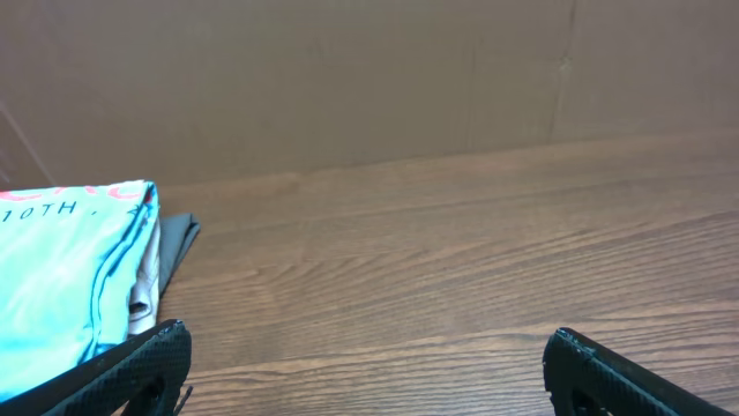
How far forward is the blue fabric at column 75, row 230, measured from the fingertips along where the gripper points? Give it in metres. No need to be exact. 0.21
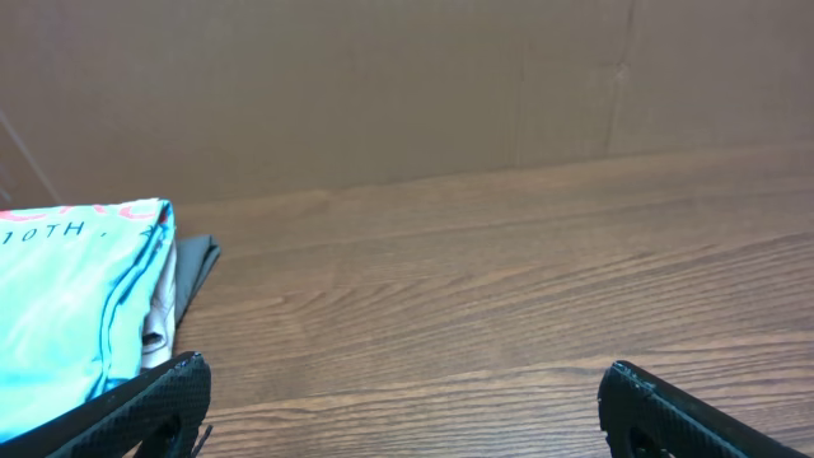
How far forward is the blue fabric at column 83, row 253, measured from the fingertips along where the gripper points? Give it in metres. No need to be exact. 0.21
